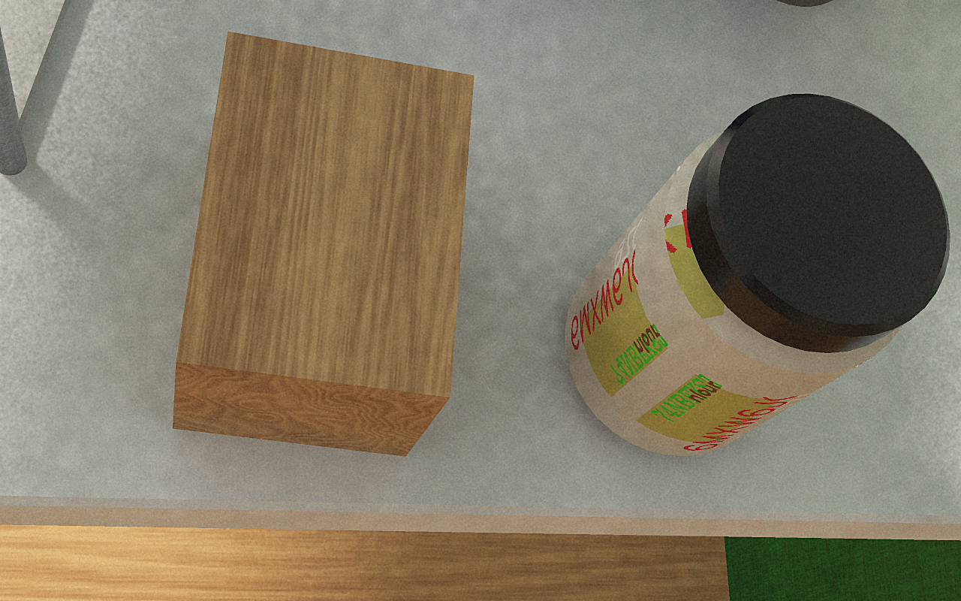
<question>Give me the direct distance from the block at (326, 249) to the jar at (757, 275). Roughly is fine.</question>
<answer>10 centimeters</answer>
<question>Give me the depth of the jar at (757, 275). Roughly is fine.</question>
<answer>27 centimeters</answer>
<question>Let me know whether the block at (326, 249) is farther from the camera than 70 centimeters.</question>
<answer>no</answer>
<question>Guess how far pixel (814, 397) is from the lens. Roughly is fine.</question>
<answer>38 centimeters</answer>
